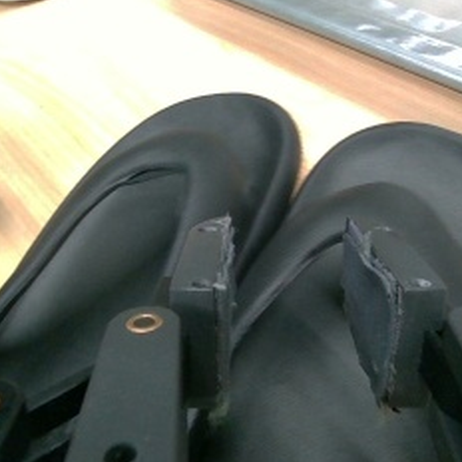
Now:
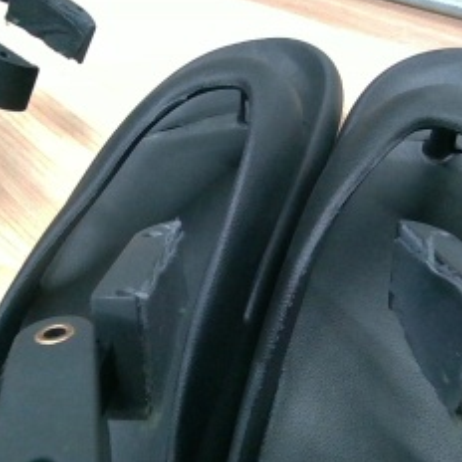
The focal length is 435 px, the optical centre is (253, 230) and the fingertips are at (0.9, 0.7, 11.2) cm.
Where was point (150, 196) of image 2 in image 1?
[99, 263]
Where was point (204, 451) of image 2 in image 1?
out of view
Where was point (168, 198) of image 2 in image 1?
[113, 266]
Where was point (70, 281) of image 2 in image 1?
[19, 343]
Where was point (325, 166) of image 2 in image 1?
[270, 241]
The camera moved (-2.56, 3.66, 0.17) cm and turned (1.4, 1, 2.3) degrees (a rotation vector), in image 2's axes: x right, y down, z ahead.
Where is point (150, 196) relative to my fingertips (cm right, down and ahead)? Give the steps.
Match in image 1: (99, 263)
Lens distortion: small
With the camera's turn undone = (99, 263) rotated by (-1.4, -1, -2.3) degrees = (92, 280)
Shift in y = 280 − 196 = 84 px
Pixels from centre = 280 − 230 = 50 px
Depth = (focal length × move down − pixels from centre × move ahead) / shift = (435 × 3.66 − 50 × 0.17) / 84 = (1592.1 − 8.5) / 84 = 1583.6 / 84 = 18.9 cm
Right of the camera = (x − centre x) × depth / focal length = (150 − 253) × 18.9 / 435 = -4.5 cm
Down from the camera = (y − centre y) × depth / focal length = (196 − 230) × 18.9 / 435 = -1.5 cm
Offset = (right, down, depth) − fingertips = (-4.5, -1.5, 18.9) − (0.9, 0.7, 11.2) = (-5.4, -2.2, 7.7) cm
Would closing now pinch that exact spot? no
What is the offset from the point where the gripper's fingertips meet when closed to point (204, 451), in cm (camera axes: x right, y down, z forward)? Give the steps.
Match in image 1: out of view, so can't triangulate
Depth ≈ 11.1 cm
Right of the camera = (x − centre x) × depth / focal length = (204 − 253) × 11.1 / 435 = -1.3 cm
Down from the camera = (y − centre y) × depth / focal length = (451 − 230) × 11.1 / 435 = 5.6 cm
Offset = (right, down, depth) − fingertips = (-1.3, 5.6, 11.1) − (0.9, 0.7, 11.2) = (-2.2, 4.9, -0.1) cm
Would closing now pinch that exact spot? no
